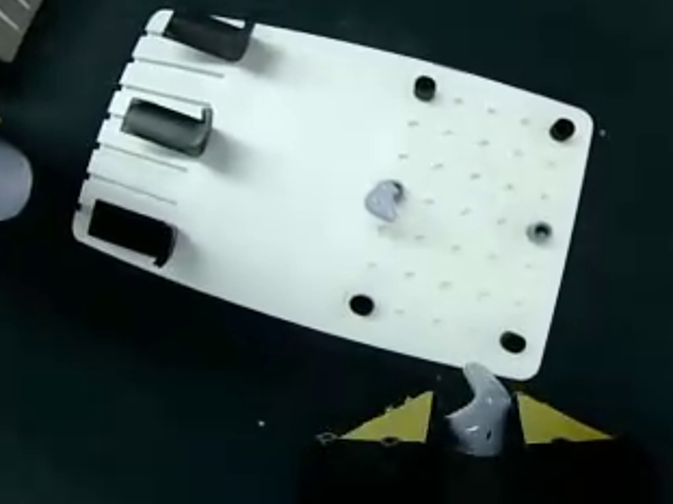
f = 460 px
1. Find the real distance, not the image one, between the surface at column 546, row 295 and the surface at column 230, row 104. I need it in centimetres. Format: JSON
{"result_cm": 21.0}
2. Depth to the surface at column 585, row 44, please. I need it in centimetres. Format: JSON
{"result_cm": 23.6}
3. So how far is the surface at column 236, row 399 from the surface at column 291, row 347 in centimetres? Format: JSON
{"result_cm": 4.8}
